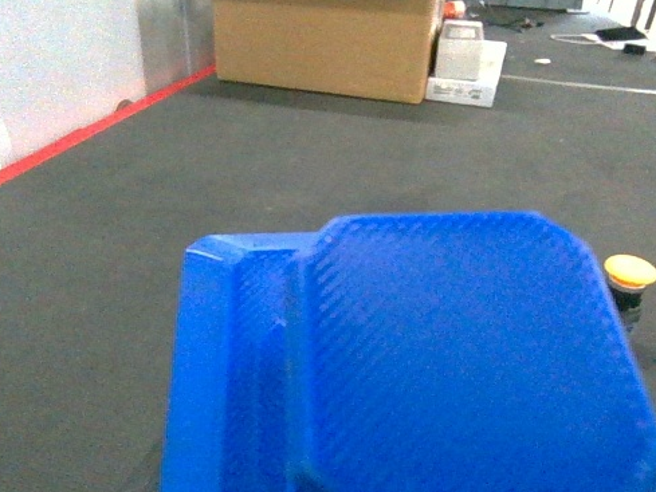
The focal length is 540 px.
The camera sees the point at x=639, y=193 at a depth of 825 millimetres.
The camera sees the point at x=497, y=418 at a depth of 65 millimetres.
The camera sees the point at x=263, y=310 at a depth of 96 millimetres.
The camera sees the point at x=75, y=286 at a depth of 549 millimetres.
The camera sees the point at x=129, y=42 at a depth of 1082 millimetres.
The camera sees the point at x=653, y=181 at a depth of 866 millimetres.
